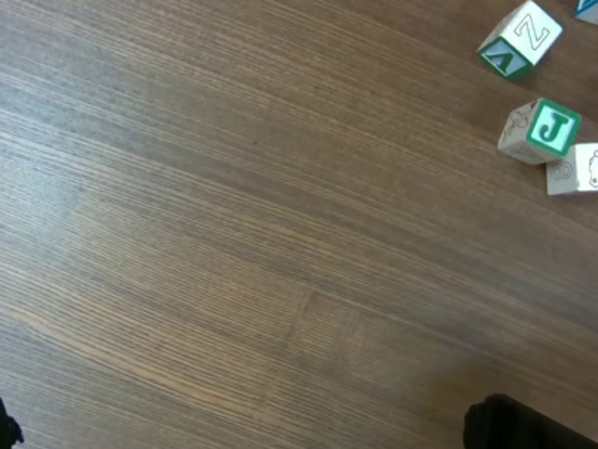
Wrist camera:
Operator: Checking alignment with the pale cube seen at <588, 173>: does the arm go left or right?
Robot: Right
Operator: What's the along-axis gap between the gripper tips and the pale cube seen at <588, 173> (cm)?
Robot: About 22.8 centimetres
